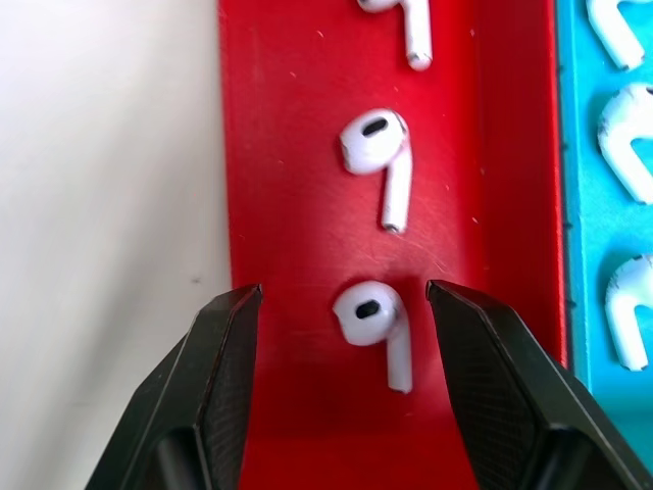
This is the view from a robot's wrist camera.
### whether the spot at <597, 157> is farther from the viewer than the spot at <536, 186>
Yes.

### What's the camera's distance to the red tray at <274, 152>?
0.111 metres.

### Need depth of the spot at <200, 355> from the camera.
0.067 metres.

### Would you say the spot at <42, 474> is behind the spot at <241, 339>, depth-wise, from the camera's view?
Yes.

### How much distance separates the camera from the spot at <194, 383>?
0.062 metres.

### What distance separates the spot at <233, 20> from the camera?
0.110 metres.

